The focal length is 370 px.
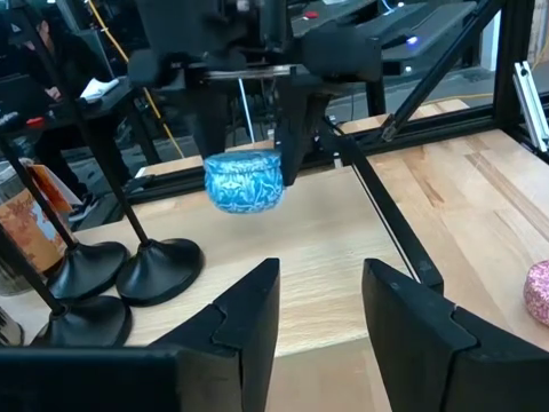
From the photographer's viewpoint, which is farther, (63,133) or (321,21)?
(63,133)

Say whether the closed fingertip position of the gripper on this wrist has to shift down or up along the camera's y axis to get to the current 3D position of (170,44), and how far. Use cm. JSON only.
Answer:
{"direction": "up", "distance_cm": 12.5}

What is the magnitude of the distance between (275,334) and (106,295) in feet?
0.742

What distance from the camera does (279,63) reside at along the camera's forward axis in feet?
0.868

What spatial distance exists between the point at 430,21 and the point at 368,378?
4.066ft

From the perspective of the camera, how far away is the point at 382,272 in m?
0.092

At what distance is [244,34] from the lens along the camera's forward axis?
22.6cm

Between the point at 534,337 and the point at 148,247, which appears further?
the point at 534,337

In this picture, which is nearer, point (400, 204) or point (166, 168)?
point (400, 204)

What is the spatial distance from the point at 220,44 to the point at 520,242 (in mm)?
419

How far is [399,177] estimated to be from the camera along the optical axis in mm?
616

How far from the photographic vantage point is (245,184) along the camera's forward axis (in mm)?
282

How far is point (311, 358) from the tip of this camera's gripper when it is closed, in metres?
0.125

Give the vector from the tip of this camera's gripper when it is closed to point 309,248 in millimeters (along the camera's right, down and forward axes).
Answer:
(14, 13, 180)

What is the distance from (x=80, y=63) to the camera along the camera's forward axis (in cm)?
253.4

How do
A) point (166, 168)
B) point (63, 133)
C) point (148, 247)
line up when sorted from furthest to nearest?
point (63, 133) → point (166, 168) → point (148, 247)

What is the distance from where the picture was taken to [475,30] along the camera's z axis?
0.588 meters

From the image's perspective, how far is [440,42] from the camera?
1.056 m

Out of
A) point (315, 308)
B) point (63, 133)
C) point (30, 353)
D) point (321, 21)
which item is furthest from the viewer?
point (63, 133)

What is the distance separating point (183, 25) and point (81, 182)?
10.739ft

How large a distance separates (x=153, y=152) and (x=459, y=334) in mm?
2504

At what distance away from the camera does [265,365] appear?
8.0 centimetres

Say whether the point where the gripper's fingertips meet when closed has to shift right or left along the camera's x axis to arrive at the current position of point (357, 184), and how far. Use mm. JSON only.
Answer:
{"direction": "right", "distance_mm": 64}

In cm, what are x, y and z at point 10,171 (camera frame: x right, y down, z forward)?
(-21.8, -2.9, 31.0)

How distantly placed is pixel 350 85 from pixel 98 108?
2074mm

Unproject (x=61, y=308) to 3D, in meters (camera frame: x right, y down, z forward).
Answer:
(-0.138, 0.066, 0.241)

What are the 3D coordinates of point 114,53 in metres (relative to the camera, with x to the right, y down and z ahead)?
(-1.067, -1.021, 2.507)
